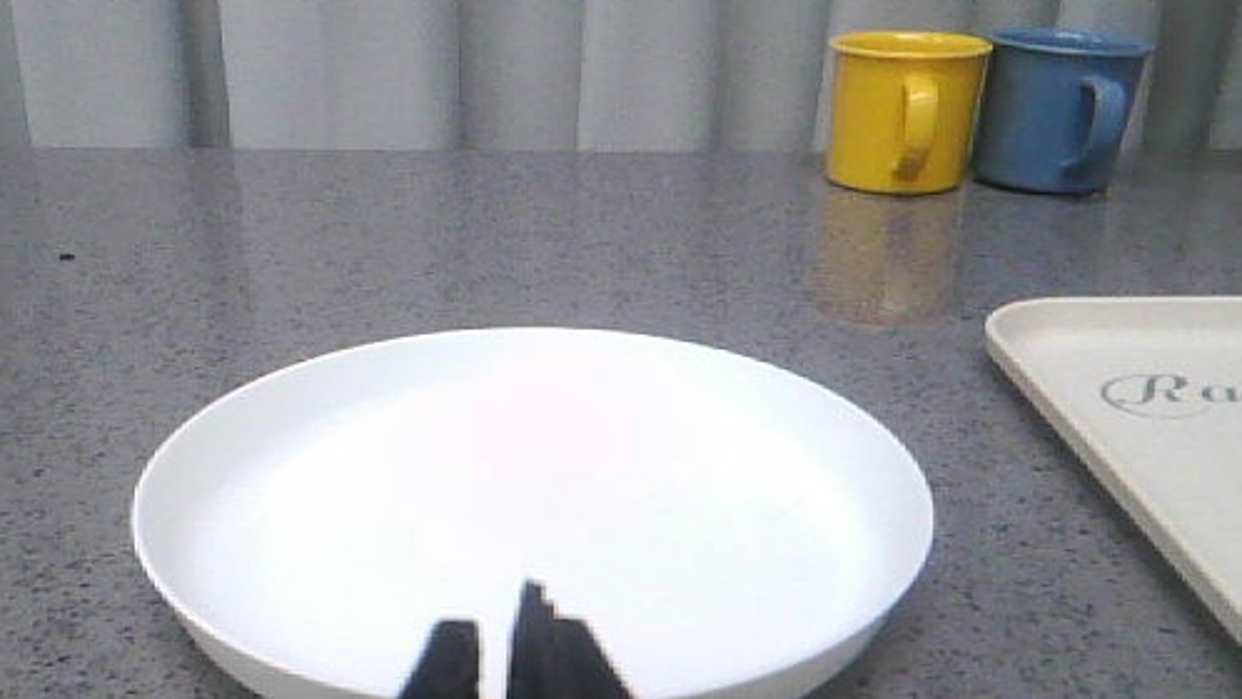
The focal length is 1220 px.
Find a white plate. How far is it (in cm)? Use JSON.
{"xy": [539, 495], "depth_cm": 32.0}
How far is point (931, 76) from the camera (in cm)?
57.7
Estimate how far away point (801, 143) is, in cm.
71.3
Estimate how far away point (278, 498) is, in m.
0.32
